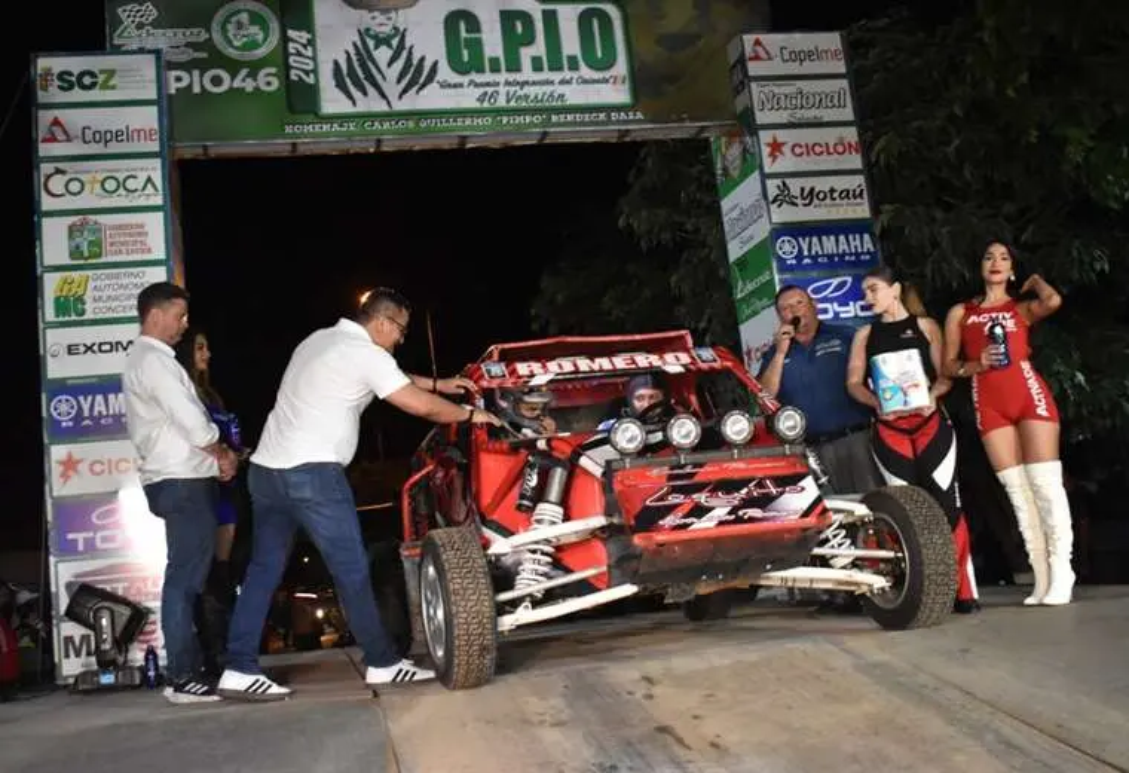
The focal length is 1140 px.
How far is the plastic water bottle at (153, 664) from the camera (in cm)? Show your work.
Edges: (152, 645), (150, 688)
True span ≈ 26.2 cm
Span in pixels = √((152 - 150)² + (688 - 645)²) = 43 px
Depth = focal length · true span / span in pixels = 1140 · 26.2 / 43 = 694.6 cm
